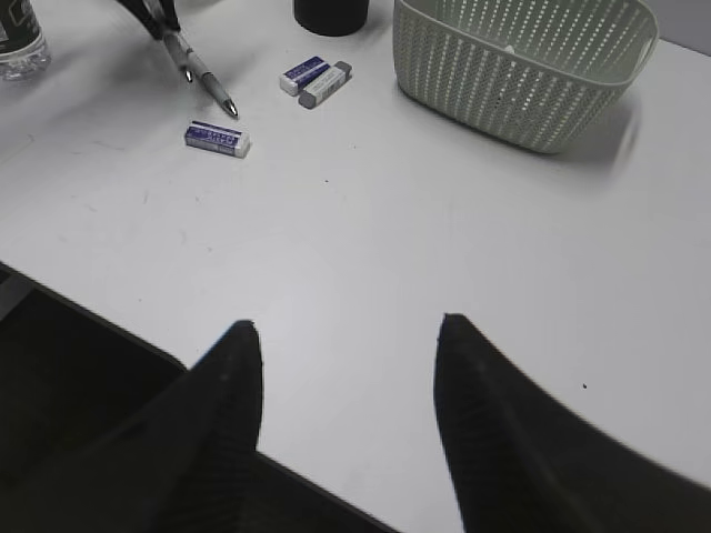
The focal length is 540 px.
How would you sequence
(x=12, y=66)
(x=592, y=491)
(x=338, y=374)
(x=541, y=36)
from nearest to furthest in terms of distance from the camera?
(x=592, y=491), (x=338, y=374), (x=12, y=66), (x=541, y=36)

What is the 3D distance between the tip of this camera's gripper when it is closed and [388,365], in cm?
23.8

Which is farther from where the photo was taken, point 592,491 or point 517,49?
point 517,49

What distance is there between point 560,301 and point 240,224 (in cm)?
23.9

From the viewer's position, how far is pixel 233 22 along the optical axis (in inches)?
21.49

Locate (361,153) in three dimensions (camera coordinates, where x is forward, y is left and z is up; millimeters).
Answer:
(460, -3, 78)

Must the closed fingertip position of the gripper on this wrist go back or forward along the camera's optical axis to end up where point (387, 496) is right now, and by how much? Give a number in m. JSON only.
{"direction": "forward", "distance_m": 0.188}

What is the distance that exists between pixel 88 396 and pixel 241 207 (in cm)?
77.2

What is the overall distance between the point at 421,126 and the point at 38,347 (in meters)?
0.92

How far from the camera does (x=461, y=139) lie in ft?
1.58

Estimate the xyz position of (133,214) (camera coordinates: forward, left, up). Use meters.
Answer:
(0.403, 0.164, 0.023)

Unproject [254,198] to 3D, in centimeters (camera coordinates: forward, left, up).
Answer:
(42.1, 7.9, 3.7)

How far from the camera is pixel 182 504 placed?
6.7 cm

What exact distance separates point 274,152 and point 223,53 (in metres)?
0.14

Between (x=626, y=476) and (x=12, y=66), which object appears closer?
(x=626, y=476)

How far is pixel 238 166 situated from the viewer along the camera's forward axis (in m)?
0.44

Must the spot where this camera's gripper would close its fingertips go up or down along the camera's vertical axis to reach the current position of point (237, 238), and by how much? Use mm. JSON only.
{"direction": "up", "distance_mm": 31}

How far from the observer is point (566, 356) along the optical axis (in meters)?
0.37

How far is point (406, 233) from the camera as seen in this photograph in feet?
1.36

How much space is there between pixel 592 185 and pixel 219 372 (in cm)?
43.7

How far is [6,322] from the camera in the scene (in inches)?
42.01

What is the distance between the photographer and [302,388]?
1.113 ft

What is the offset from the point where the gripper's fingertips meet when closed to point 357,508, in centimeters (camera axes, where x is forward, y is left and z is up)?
(18.3, -0.1, -12.0)

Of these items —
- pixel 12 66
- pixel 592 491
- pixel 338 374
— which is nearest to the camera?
pixel 592 491

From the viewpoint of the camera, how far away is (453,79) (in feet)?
1.48

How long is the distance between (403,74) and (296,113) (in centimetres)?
10.2

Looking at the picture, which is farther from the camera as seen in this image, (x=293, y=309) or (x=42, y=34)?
(x=42, y=34)
